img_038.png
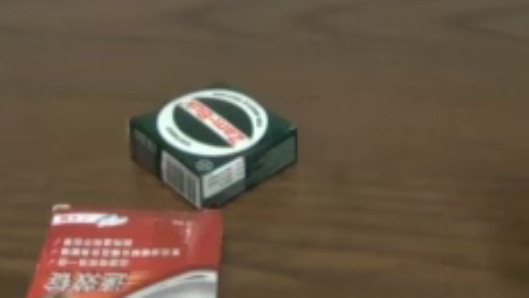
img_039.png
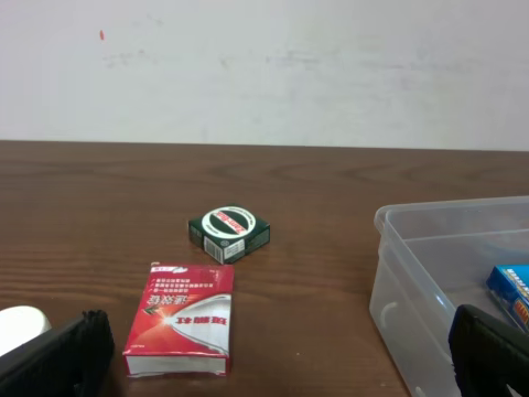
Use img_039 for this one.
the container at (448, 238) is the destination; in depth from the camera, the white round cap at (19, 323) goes farther
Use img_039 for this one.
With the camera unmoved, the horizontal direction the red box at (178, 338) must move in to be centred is right.
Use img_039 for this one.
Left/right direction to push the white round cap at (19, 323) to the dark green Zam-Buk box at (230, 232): right.
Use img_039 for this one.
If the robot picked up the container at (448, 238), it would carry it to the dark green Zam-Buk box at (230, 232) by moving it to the left in the frame.
